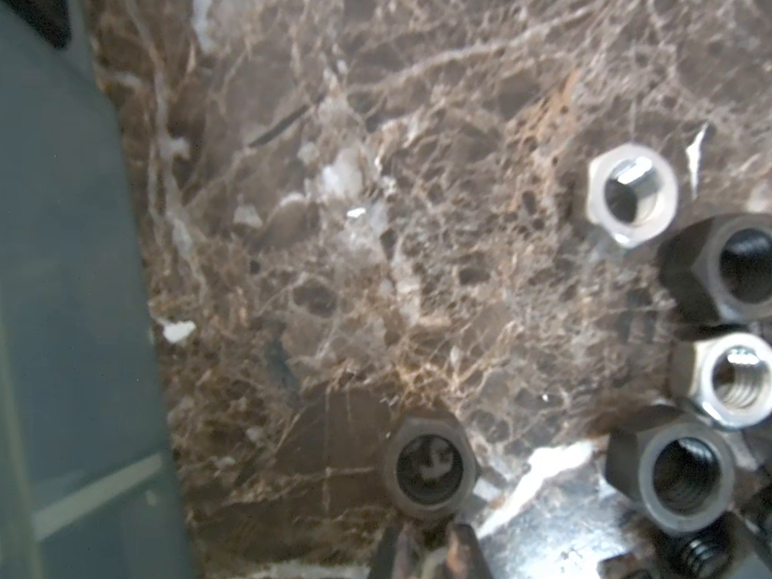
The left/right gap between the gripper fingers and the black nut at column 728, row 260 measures 3 inches to the right.
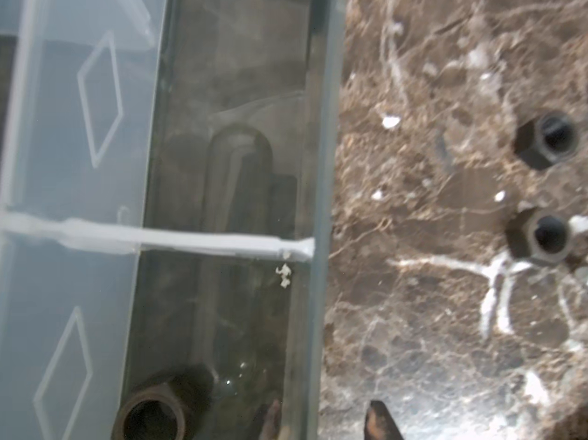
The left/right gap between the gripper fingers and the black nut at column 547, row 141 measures 4 inches to the right.
